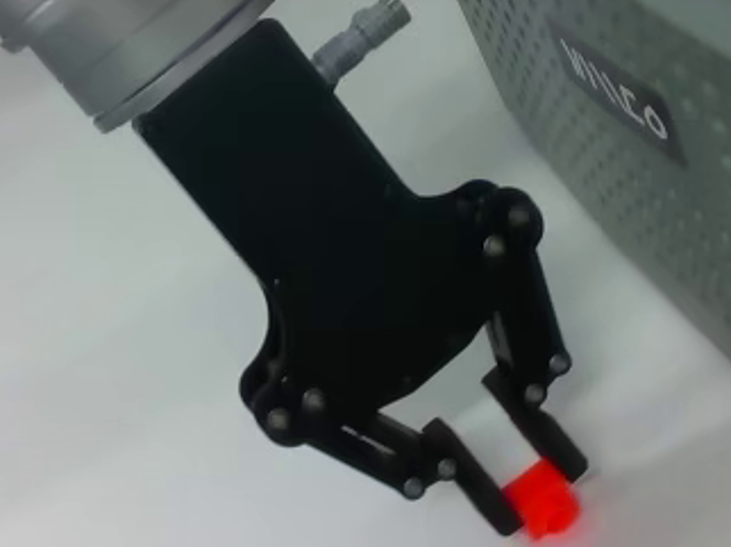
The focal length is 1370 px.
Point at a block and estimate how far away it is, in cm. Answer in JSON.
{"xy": [555, 514], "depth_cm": 35.6}
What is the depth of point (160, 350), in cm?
48.2
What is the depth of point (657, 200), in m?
0.339
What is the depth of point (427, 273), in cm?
30.6
